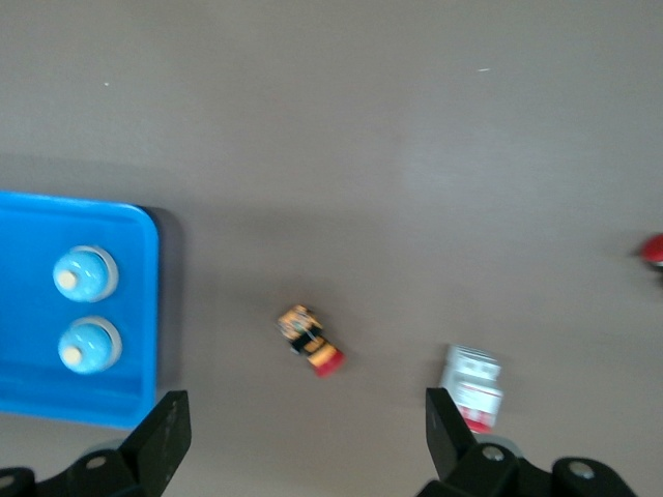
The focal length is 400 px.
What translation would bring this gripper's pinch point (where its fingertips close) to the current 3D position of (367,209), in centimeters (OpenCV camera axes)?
(4.6, -10.3, 26.5)

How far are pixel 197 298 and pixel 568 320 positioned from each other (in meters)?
0.41

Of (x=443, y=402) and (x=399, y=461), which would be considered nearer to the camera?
(x=443, y=402)

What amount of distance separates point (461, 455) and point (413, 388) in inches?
14.17

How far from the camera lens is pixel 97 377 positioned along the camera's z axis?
0.49 meters

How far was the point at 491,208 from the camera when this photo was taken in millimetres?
416

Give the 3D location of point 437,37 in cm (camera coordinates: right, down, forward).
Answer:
(10.3, -21.2, 39.7)

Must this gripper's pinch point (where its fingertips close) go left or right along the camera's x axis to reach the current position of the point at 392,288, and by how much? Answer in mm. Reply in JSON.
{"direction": "right", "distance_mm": 74}

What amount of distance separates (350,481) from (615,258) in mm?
389

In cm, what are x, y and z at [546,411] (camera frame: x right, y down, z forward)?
(23.6, 18.0, 44.2)

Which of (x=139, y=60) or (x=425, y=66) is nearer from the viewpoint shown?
(x=425, y=66)

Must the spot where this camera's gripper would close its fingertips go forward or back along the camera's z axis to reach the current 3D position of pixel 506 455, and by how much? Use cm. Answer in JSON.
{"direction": "back", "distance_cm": 6.2}

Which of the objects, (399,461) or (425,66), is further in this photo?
(399,461)

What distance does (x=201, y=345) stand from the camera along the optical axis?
1.542ft

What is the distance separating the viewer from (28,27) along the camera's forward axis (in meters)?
0.43

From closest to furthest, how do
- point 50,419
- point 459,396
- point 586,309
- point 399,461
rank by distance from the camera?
1. point 459,396
2. point 586,309
3. point 399,461
4. point 50,419

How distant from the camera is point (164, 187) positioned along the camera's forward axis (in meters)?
0.45

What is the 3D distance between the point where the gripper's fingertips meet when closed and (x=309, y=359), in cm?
30.3

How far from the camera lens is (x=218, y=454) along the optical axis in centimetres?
49.0

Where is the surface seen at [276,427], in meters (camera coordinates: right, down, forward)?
(-0.069, 0.211, 0.476)

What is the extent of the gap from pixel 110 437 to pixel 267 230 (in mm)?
339

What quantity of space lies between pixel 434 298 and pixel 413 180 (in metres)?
0.13

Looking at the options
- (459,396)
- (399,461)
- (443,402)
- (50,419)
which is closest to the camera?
(443,402)

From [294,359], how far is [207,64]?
337 mm

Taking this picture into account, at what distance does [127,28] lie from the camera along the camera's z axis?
424 mm

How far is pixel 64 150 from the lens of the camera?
1.478ft

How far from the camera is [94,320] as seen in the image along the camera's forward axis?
0.47m
